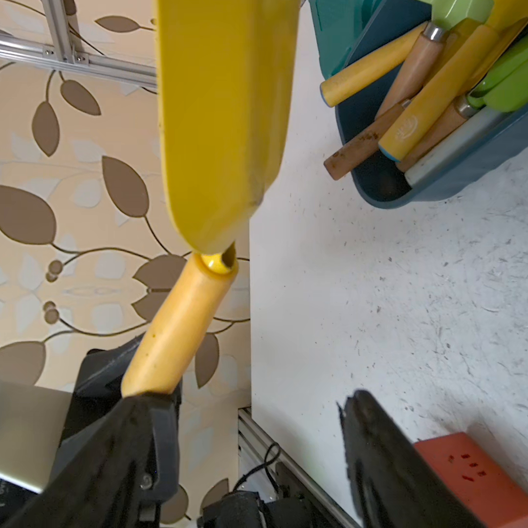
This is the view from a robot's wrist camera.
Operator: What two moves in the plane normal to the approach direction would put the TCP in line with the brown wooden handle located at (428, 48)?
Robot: Right 14.5cm and up 9.0cm
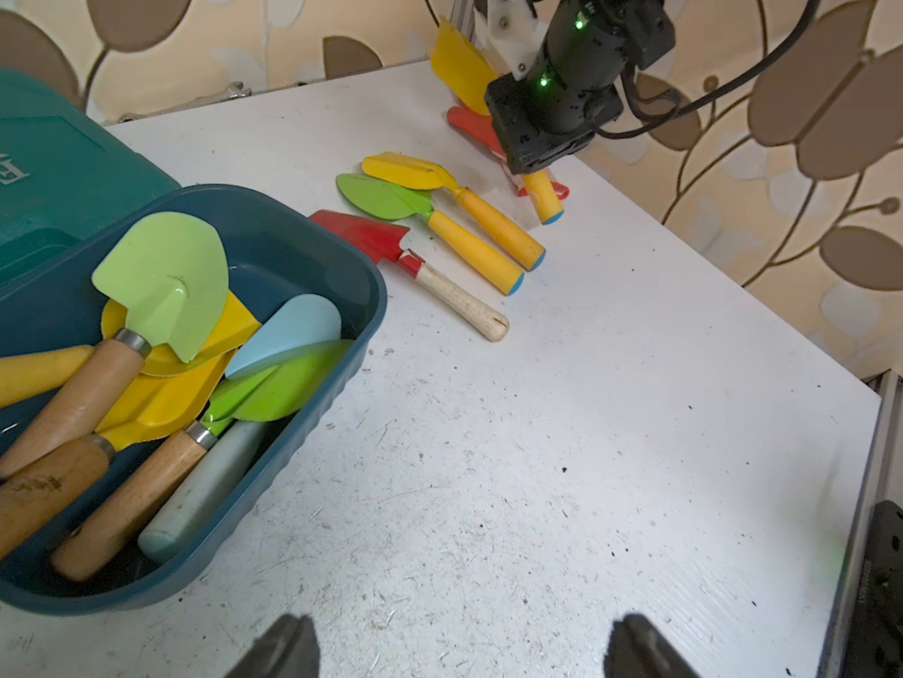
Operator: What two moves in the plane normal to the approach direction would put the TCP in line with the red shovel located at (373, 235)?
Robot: Left 7.9cm and up 1.6cm
